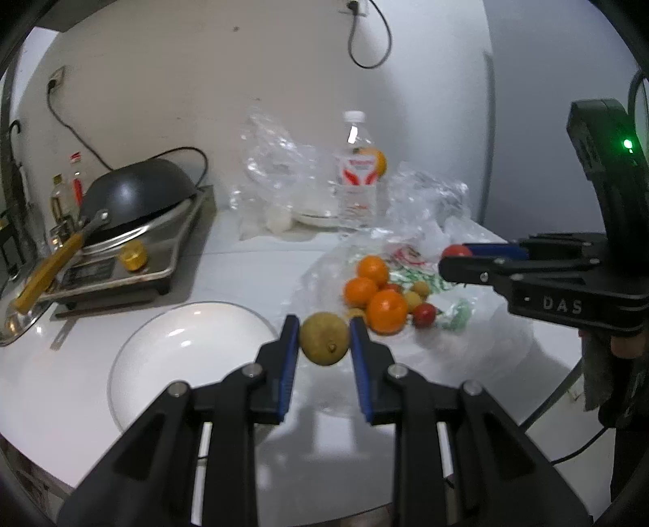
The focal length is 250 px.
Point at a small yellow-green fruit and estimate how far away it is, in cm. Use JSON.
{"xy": [325, 339], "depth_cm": 10.5}
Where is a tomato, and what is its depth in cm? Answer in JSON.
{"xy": [424, 315], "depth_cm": 24.8}
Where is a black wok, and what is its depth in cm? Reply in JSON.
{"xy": [134, 199], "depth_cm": 34.2}
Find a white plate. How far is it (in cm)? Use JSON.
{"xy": [162, 365], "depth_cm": 20.0}
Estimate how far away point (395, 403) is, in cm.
6.6
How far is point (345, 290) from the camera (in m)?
0.28
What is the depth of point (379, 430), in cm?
15.8
